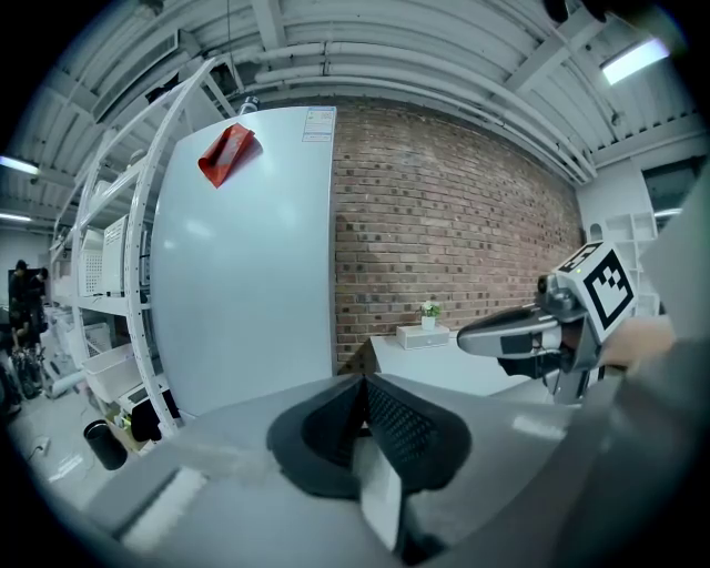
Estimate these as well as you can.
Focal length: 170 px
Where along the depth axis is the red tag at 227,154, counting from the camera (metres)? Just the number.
0.254

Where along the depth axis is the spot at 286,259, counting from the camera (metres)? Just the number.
0.306

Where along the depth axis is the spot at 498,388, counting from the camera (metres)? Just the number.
0.405

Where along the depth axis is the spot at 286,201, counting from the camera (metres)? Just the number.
0.298

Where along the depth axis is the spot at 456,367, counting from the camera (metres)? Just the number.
0.560

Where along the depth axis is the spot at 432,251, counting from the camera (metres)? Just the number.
0.957

